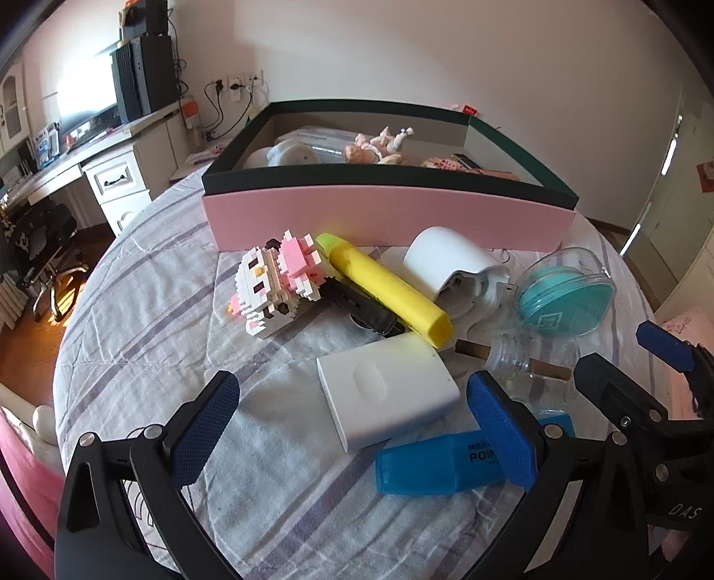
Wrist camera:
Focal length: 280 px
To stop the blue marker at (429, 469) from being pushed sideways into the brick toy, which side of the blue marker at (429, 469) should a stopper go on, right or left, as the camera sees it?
left
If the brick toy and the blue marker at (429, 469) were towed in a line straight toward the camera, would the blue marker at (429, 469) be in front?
yes
